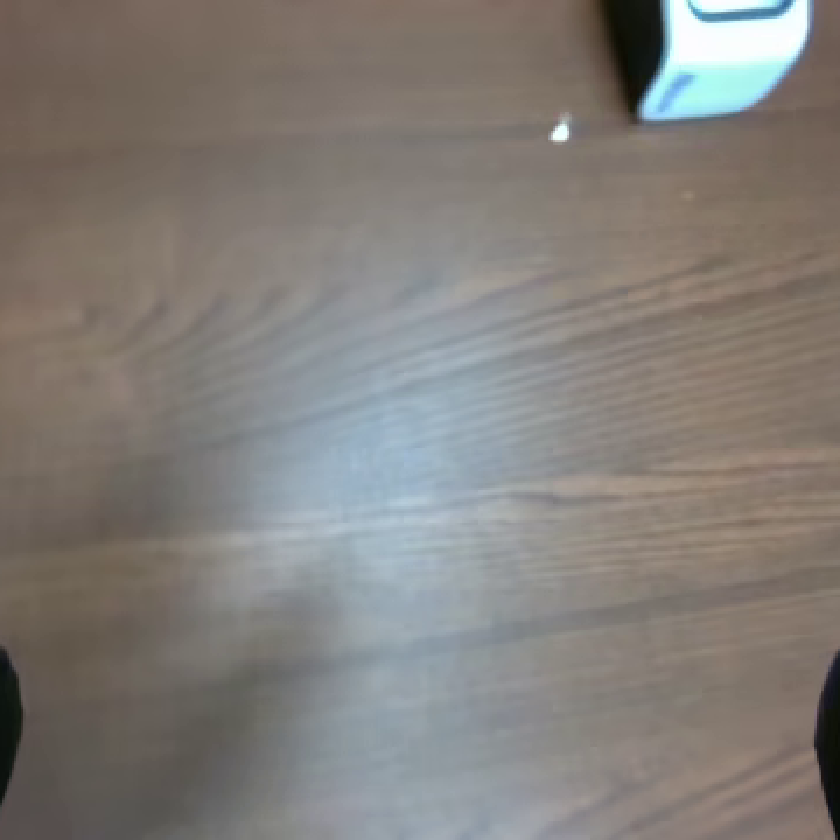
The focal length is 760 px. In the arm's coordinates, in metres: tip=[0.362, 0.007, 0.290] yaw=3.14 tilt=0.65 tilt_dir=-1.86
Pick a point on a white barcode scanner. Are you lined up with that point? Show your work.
White barcode scanner: pixel (708, 50)
Where the gripper would land, going straight down: (283, 582)
Gap right in the image ≈ 0.217 m
Gap up in the image ≈ 0.287 m
Image right, in the arm's axes = (cos(yaw), sin(yaw)) = (cos(3.14), sin(3.14)) = (-1.000, 0.002)
Image up, in the arm's axes = (-sin(yaw), cos(yaw)) = (-0.002, -1.000)
Move = gap right × image right + gap up × image up = 0.217 × (-1.000, 0.002) + 0.287 × (-0.002, -1.000) = (-0.218, -0.287) m
New position = tip + move = (0.362, 0.007) + (-0.218, -0.287) = (0.144, -0.280) m
Length of the move = √((-0.218)² + (-0.287)²) = 0.360 m
Lined up (within 0.02 m)? 0.360 ≥ 0.02, so no
